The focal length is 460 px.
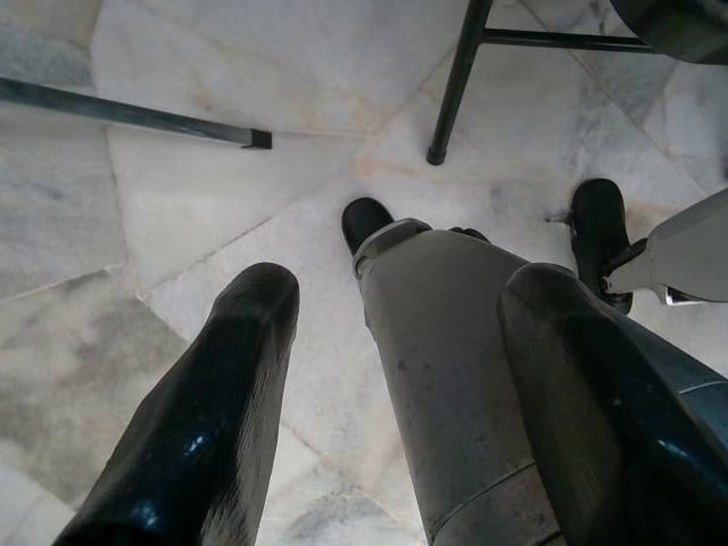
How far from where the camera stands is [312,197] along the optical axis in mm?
567

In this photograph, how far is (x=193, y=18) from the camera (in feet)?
1.765

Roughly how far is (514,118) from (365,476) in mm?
501

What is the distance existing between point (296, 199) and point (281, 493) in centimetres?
38.7

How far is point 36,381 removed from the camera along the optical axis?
570mm

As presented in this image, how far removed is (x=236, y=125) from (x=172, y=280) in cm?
20.7

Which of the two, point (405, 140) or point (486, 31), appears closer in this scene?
point (486, 31)

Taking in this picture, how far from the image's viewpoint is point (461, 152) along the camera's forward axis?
0.569 meters

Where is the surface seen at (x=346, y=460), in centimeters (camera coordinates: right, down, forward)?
(-2.6, 24.8, 60.1)

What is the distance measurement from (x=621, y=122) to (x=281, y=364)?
0.631 meters

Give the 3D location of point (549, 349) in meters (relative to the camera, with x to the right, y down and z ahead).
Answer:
(0.030, 0.013, 0.075)

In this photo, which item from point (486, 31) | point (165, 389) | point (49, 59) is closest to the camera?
point (165, 389)

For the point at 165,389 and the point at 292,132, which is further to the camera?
the point at 292,132

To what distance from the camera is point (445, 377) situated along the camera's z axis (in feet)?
0.360

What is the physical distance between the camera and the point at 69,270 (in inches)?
21.99

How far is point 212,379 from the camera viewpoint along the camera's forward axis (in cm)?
6.0

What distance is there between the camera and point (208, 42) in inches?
21.39

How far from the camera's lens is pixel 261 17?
542 mm

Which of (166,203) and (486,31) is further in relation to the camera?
(166,203)

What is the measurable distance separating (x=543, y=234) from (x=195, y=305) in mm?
453

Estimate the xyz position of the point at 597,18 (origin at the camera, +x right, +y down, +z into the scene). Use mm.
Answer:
(287, -315, 561)

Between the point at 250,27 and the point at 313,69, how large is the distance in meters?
0.089

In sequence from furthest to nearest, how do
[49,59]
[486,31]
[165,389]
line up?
[49,59] → [486,31] → [165,389]
